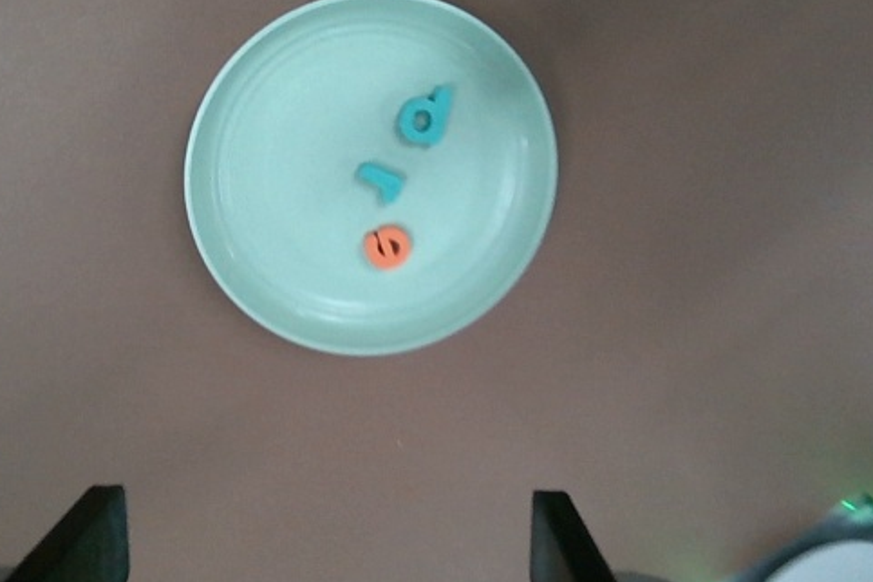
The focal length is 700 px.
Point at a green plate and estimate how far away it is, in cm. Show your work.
Pixel: (302, 105)
Endpoints: (185, 172), (555, 172)
Apparent size = 555 - 185 = 370 px
True size ≈ 19.7 cm
Distance from the camera = focal length * true size / apparent size = 700 * 19.7 / 370 = 37.3 cm
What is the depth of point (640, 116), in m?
0.41
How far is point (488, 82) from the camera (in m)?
0.37
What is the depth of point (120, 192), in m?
0.38
